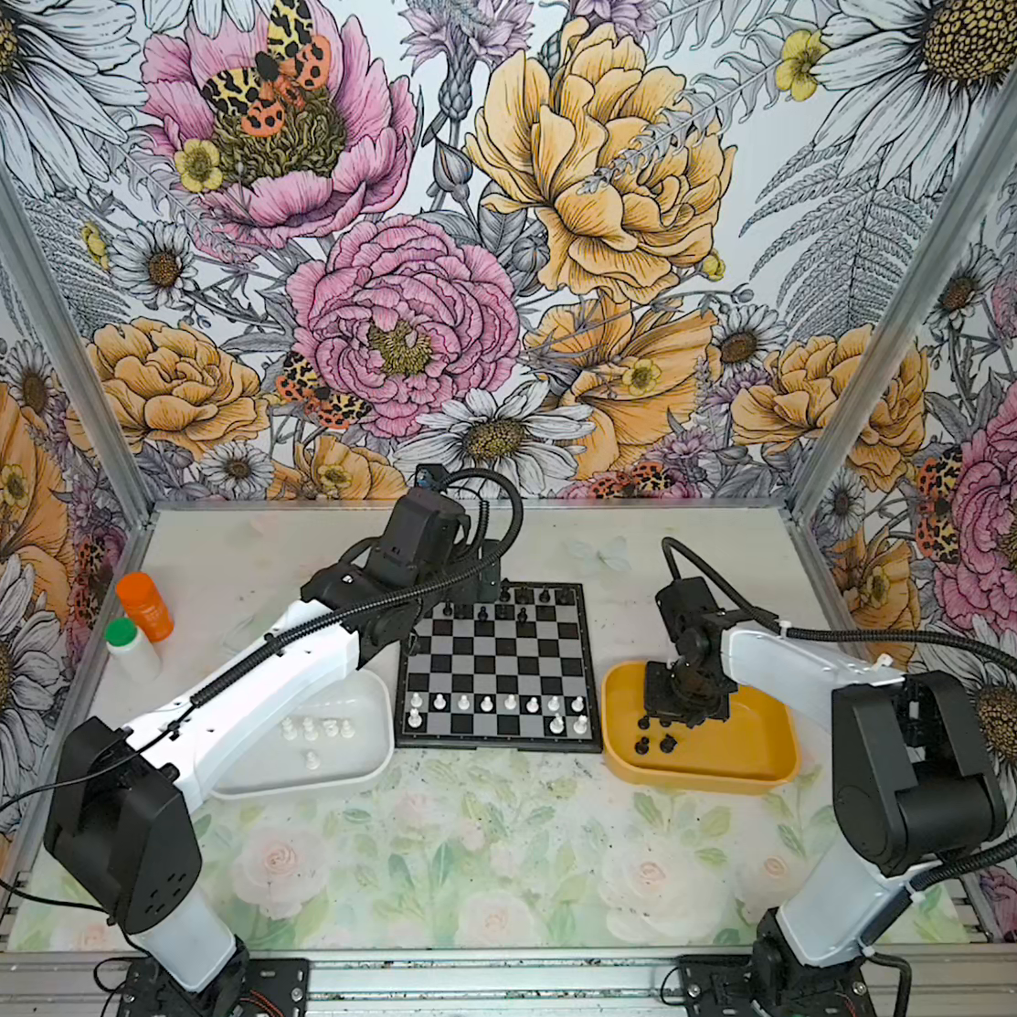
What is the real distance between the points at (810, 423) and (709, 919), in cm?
80.0
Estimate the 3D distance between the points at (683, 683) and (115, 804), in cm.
61.1
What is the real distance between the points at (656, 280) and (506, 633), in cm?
55.0
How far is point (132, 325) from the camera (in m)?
1.02
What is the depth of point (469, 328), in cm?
103.3
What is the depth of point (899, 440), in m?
1.03
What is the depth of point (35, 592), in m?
0.96
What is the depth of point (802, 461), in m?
1.23
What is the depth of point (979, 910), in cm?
85.5
